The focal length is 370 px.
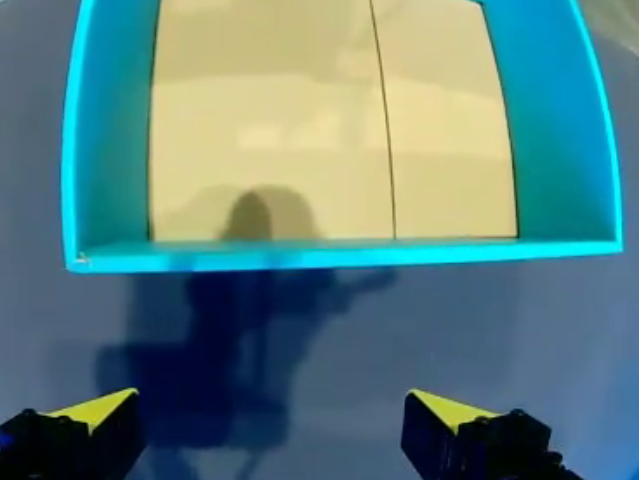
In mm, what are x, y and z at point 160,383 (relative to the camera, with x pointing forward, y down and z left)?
(291, 130, 141)

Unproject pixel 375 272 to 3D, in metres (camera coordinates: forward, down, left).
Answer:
(0.324, 0.028, -0.050)

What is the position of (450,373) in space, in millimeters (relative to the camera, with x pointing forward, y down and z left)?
(341, 132, -137)

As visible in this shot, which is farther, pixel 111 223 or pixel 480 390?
pixel 480 390

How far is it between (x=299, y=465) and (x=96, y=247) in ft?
0.926

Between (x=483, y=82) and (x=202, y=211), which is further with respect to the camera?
(x=483, y=82)

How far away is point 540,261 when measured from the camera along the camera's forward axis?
14.19 inches

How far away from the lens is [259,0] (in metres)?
0.298

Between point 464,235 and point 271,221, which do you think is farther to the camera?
point 464,235

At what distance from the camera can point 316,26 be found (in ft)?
1.015

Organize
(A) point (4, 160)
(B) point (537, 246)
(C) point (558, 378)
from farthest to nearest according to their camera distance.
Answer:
1. (C) point (558, 378)
2. (A) point (4, 160)
3. (B) point (537, 246)

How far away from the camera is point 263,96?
0.990ft

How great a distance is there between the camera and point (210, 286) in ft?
0.979

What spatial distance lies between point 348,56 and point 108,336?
0.340 metres

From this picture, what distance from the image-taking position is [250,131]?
0.986 ft

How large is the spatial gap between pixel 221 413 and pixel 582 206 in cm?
37.0

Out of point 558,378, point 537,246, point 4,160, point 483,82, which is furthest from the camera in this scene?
point 558,378

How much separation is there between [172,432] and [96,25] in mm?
339

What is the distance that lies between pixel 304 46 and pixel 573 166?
10.43 inches

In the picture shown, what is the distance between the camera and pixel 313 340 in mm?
315

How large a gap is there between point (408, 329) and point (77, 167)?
29.7cm

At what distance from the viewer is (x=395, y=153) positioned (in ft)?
1.064

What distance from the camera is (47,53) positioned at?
263mm
